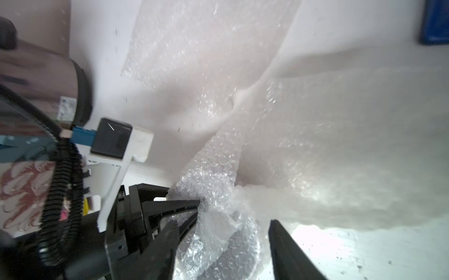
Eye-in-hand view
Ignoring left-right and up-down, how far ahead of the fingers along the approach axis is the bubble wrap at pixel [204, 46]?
around 21.6 centimeters
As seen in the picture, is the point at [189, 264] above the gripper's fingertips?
no
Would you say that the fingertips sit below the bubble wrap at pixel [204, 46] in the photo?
yes
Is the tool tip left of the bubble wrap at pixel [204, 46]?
no
